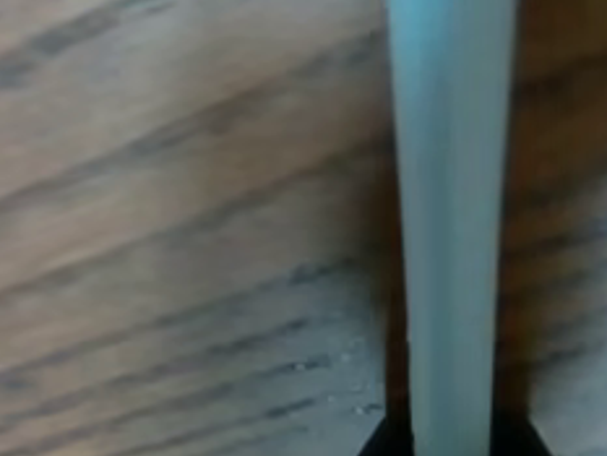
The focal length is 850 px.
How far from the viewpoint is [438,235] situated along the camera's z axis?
0.082 m

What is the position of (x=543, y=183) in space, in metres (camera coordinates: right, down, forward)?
(0.023, -0.004, 0.077)

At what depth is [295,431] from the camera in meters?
0.100

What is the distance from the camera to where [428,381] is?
3.51 inches

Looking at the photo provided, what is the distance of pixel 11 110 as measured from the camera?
0.084m

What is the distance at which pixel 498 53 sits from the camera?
0.071m

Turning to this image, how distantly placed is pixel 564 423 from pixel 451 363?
0.052ft

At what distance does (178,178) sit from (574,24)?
40mm

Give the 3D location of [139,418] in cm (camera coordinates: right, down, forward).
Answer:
(-1.8, 2.1, 10.3)

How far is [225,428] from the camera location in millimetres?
101

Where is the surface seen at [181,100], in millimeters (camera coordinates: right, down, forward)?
(-11, -12, 80)

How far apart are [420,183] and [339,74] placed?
0.51 inches

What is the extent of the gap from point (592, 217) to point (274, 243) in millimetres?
31

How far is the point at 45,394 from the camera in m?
0.103

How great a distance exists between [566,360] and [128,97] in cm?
5.1

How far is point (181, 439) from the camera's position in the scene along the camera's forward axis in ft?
0.340

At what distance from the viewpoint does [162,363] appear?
0.321ft
